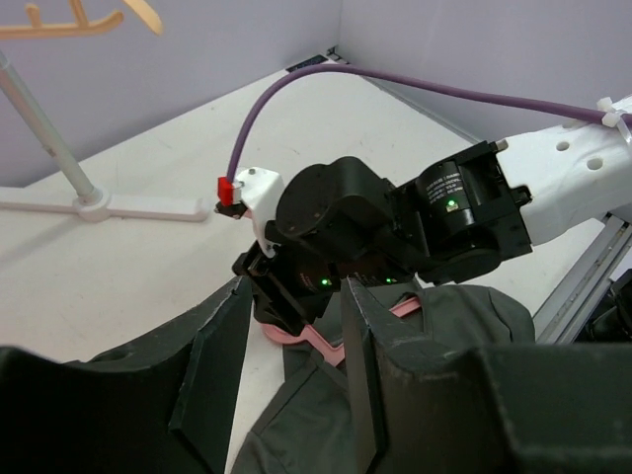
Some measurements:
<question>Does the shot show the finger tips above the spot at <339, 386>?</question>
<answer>Yes.</answer>
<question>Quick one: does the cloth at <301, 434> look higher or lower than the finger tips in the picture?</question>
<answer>Lower.</answer>
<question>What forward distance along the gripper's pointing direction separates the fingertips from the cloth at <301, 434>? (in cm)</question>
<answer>2.4 centimeters.</answer>
